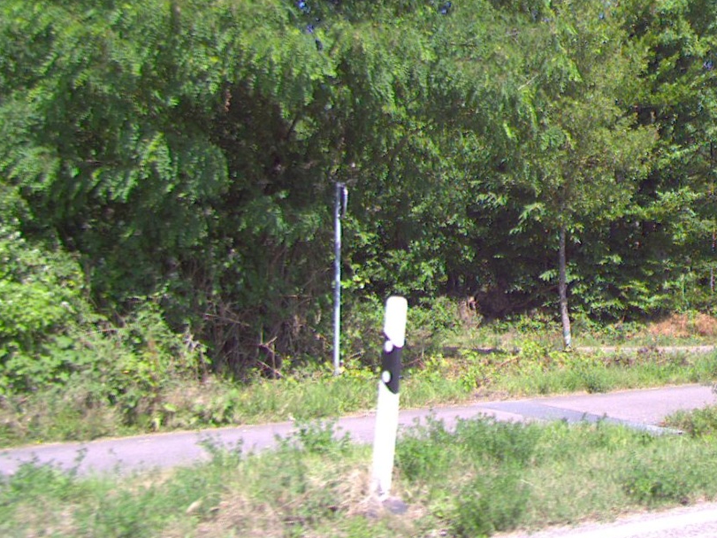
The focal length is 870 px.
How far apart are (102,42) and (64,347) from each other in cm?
282

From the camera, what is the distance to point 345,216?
1183 centimetres

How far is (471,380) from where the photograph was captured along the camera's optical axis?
11.1m

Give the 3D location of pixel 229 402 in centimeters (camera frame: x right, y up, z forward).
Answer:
(-128, -132, 950)

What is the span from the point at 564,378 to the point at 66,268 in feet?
19.2

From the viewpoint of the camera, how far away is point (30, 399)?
8851 mm

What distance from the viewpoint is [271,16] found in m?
8.94

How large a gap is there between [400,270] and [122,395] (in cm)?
1270

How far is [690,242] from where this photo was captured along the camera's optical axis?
20.3 m

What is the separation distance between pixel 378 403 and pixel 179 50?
4039 millimetres

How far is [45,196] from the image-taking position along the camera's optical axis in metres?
10.8

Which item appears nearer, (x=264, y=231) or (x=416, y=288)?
(x=264, y=231)

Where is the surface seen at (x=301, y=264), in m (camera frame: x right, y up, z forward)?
(-0.77, 0.07, 13.06)

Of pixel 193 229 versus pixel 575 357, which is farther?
pixel 575 357

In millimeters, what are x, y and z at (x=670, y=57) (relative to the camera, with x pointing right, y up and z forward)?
(7286, 4790, 19365)

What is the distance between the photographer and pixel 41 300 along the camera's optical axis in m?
9.38

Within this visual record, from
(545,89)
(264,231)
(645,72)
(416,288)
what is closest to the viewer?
(264,231)

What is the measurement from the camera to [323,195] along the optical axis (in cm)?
1238

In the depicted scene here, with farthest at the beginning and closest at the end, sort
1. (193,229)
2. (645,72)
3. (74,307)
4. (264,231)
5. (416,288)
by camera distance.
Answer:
(416,288) > (645,72) > (264,231) > (193,229) > (74,307)

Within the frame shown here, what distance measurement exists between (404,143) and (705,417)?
7652mm

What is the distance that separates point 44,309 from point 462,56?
5440 millimetres

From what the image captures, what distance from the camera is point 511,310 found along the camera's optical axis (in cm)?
2017

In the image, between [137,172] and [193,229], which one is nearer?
[137,172]
